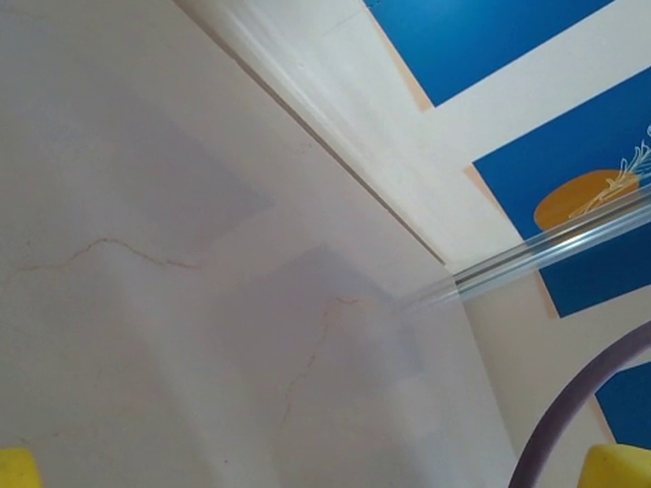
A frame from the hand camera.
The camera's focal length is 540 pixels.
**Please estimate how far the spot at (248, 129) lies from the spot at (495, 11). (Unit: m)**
It's about 0.300m.

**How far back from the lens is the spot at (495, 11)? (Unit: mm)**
I'd estimate 585mm.

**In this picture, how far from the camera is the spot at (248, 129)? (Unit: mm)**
The depth is 488mm.

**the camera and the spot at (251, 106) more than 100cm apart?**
No

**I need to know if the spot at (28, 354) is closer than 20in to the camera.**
Yes

